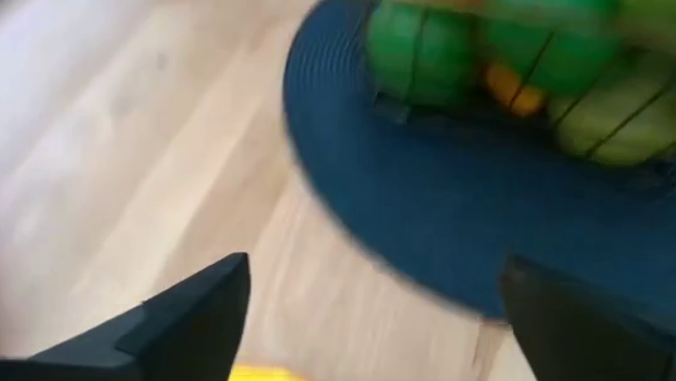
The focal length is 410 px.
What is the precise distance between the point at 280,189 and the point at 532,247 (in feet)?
0.534

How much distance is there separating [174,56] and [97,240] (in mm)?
165

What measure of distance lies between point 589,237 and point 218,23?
33.0cm

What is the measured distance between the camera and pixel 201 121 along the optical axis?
30.4cm

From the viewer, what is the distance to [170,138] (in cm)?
29.8

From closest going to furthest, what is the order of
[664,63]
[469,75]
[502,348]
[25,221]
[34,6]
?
[664,63], [502,348], [469,75], [25,221], [34,6]

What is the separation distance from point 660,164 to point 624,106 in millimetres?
94

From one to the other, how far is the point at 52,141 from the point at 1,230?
72mm

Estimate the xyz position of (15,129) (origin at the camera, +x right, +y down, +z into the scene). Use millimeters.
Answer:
(-244, -46, 306)

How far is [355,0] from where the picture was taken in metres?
0.361

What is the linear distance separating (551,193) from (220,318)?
24.4cm

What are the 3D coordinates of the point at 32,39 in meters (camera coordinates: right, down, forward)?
(-0.266, -0.131, 0.353)

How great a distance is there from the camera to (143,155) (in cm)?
29.1

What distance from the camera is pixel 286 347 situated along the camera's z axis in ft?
0.736

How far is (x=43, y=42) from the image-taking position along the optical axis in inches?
13.86

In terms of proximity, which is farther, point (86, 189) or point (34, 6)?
point (34, 6)

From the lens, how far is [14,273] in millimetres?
249

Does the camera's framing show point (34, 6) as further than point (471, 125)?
Yes

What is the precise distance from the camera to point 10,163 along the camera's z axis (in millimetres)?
291

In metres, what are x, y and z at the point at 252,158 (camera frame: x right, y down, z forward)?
(-0.060, -0.022, 0.287)

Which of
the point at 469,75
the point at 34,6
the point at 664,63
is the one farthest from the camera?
the point at 34,6

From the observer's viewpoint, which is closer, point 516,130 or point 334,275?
point 334,275

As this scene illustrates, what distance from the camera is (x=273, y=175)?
0.279 meters
